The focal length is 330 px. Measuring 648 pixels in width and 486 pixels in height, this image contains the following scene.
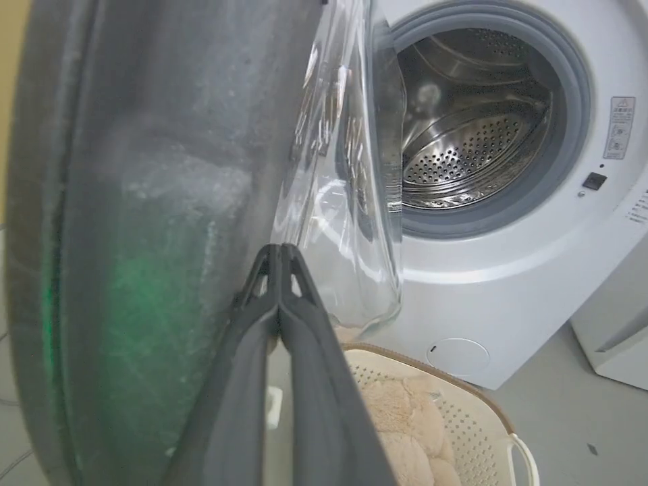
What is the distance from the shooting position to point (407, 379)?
575mm

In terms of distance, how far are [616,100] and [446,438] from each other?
557 mm

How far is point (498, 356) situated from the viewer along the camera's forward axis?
671 millimetres

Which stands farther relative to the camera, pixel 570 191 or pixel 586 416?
pixel 586 416

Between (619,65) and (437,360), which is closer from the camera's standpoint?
(619,65)

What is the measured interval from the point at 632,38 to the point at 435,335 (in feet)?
1.719

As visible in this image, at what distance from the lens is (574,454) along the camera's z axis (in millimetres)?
688

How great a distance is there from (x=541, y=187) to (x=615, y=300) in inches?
23.14

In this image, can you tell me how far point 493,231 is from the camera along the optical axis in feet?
1.835

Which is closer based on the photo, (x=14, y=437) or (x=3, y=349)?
(x=14, y=437)

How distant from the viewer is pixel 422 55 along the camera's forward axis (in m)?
0.759

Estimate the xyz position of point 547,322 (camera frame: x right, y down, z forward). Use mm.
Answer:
(382, 138, 608)

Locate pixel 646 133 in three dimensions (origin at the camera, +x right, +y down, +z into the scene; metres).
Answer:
(0.409, -0.139, 0.440)

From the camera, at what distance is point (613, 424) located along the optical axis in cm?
77.2

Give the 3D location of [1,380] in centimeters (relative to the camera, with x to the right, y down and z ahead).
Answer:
(-55.9, 24.2, 50.1)

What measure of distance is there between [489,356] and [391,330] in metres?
0.188

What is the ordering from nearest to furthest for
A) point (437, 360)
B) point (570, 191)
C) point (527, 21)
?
point (527, 21), point (570, 191), point (437, 360)

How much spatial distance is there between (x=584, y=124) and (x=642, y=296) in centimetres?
59.0

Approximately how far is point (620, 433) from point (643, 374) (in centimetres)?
17.5

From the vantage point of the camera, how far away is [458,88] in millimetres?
787

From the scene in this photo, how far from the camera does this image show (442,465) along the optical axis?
0.513 metres

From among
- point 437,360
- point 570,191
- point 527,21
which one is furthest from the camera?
point 437,360

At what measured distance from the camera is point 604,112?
0.441 meters
